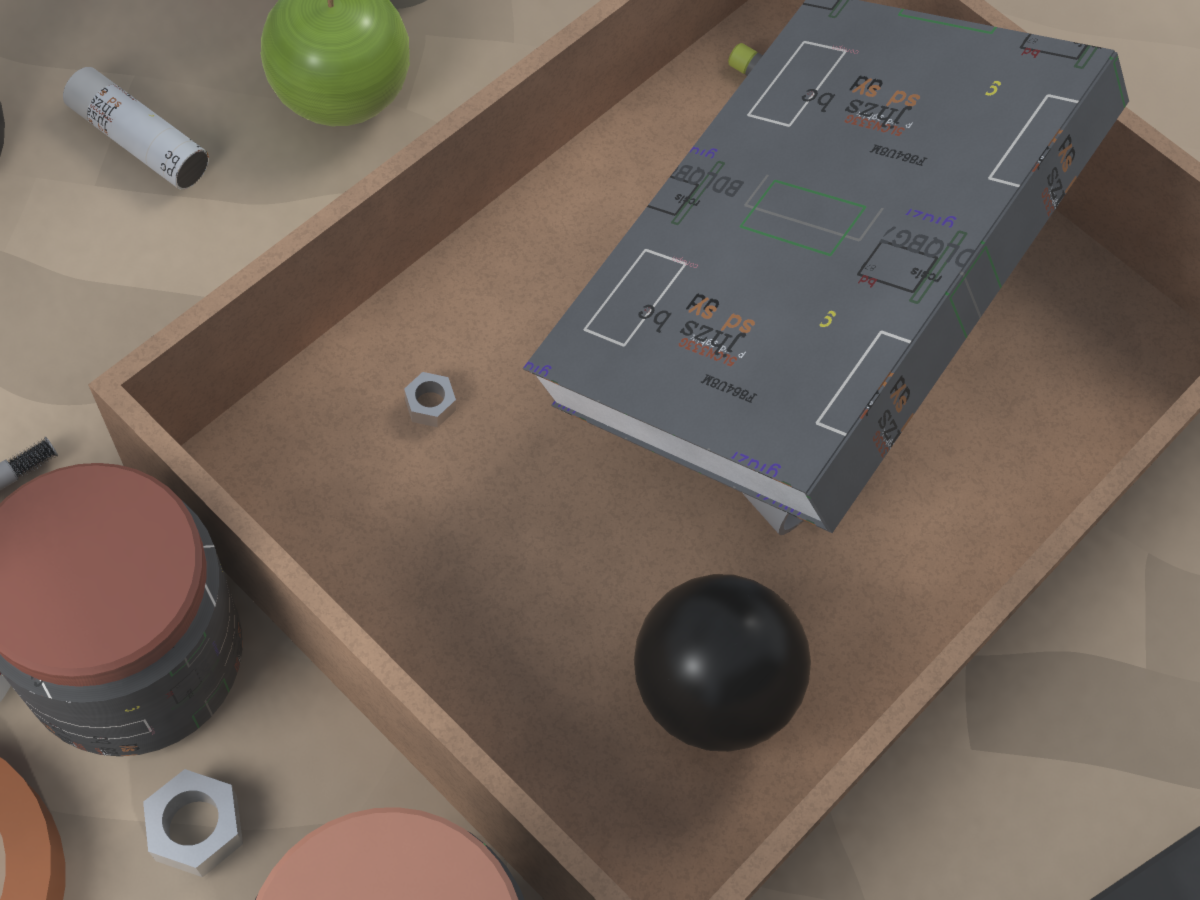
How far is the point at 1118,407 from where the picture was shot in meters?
0.723

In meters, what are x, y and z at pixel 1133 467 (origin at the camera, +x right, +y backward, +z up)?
(0.204, -0.628, -0.007)

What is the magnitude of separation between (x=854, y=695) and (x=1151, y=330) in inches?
8.99

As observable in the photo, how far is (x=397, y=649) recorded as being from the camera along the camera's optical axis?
65.0 centimetres

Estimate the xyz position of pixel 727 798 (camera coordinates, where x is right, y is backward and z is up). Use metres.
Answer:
(0.049, -0.634, -0.134)

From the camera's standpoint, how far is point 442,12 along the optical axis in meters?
0.795

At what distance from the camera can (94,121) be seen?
0.737m

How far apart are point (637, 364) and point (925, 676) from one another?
0.154 m

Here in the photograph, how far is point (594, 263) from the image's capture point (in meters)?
0.736

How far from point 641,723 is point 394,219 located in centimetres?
23.1

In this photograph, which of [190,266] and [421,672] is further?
[190,266]

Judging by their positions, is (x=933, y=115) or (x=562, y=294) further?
(x=562, y=294)

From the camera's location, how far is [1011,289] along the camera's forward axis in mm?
746

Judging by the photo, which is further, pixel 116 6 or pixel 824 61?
pixel 116 6

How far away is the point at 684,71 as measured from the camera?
78.6 centimetres

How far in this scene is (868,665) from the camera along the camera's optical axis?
2.172ft

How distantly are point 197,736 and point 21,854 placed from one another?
0.077 metres
